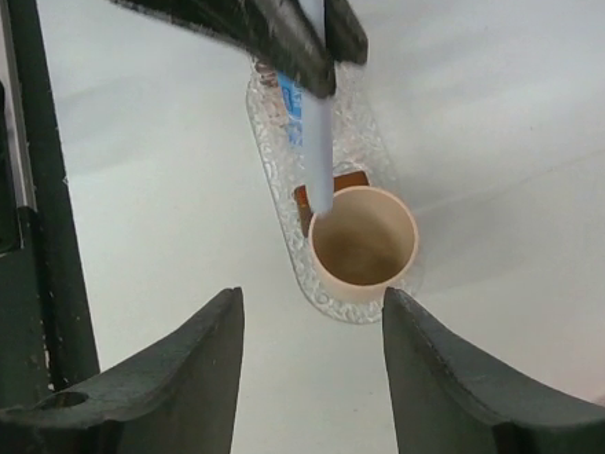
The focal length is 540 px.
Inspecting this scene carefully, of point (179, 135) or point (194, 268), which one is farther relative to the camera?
point (179, 135)

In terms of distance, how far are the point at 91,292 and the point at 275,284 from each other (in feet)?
0.55

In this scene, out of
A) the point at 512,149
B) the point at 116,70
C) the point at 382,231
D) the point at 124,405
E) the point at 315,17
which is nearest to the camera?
the point at 124,405

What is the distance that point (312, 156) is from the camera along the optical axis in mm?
193

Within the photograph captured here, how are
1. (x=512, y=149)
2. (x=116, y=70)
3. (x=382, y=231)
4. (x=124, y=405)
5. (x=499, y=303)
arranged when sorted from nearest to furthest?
(x=124, y=405)
(x=382, y=231)
(x=499, y=303)
(x=512, y=149)
(x=116, y=70)

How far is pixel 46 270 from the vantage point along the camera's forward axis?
0.51 meters

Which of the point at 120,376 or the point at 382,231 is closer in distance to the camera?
the point at 120,376

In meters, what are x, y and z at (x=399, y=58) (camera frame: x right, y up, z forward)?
(0.102, 0.176, 0.564)

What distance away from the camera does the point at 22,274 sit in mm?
495

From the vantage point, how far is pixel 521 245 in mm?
489

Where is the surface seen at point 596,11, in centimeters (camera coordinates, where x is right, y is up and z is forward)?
(31.8, 23.3, 57.3)

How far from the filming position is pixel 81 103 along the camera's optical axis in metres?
0.56

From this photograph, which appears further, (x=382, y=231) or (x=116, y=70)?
(x=116, y=70)

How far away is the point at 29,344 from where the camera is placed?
1.553ft

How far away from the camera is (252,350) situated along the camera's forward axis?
1.535 ft

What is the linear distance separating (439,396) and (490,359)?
17 mm

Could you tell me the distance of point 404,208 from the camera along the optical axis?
0.39 metres

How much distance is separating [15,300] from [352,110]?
14.32 inches

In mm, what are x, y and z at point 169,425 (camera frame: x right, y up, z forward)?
(-19, -28, 76)

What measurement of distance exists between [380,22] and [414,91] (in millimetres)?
92

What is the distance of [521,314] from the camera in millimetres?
468

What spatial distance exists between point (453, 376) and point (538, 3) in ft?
2.00

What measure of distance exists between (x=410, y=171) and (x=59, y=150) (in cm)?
35.2
